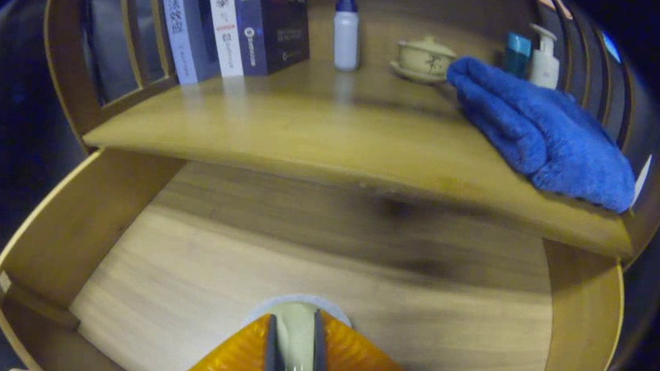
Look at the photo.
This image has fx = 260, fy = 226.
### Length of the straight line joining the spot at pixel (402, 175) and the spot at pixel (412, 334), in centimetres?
Just about 13.7 cm.

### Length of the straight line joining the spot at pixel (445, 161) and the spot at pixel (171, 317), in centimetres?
Just about 23.4 cm.

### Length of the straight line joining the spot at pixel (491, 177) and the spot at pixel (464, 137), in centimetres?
Just about 5.4 cm.

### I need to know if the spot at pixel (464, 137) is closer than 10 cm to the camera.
No.

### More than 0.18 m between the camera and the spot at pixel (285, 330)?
No.

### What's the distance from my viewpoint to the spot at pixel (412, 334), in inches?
Maybe 6.4 in.

